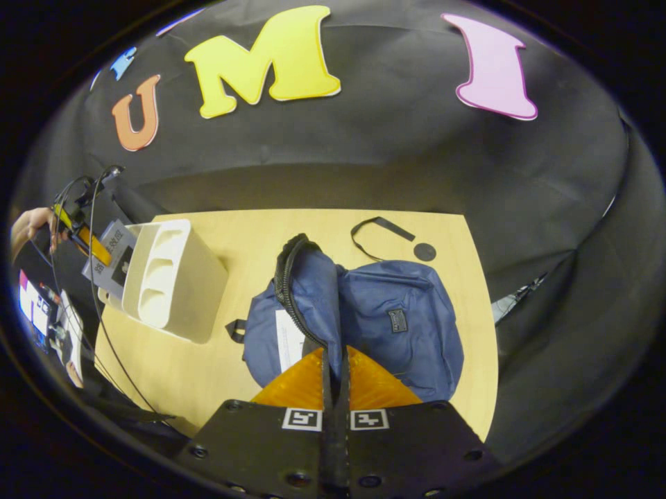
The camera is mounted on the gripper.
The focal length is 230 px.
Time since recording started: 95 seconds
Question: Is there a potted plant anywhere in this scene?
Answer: No, there is no potted plant in view.

Question: Need depth of the surface at (341, 129) from the camera. Use m.
Answer: 0.398 metres

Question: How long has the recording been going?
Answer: The recording has been going for 95 seconds.

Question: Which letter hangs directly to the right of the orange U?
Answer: The yellow M

Question: Identify whichever of the surface at (340, 354) and the schoolbag at pixel (401, 318) lies farther from the camera.
Answer: The schoolbag at pixel (401, 318)

Question: Of the two, the surface at (154, 324) and the surface at (363, 179), which is closest to the camera?
Answer: The surface at (154, 324)

Question: Is the distance from the camera to the surface at (263, 145) smaller than the distance from the camera to the surface at (221, 222)?
Answer: Yes

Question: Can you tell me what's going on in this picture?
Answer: A gripper with orange fingers is at an open blue backpack on a wooden table, with a whitish container nearby and colorful letters on a black backdrop.

